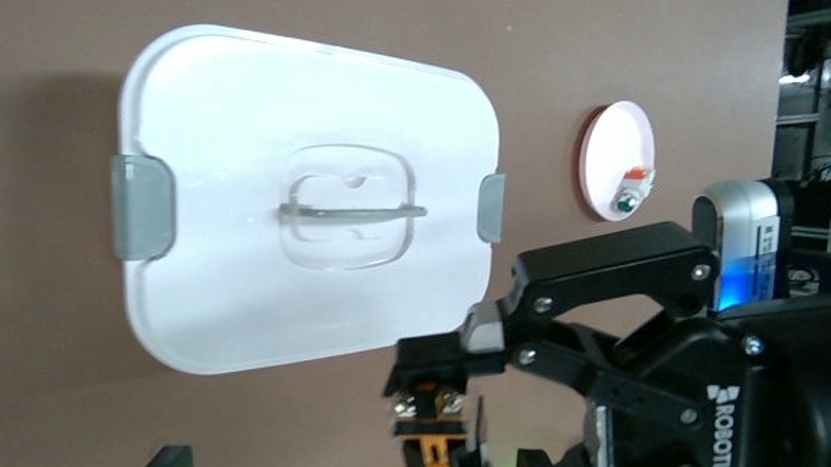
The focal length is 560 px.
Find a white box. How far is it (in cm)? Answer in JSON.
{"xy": [213, 134], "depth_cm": 36.3}
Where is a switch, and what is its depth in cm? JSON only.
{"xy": [439, 451], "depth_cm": 18.8}
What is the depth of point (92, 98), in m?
0.45
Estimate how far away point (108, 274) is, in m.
0.48
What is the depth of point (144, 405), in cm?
51.7
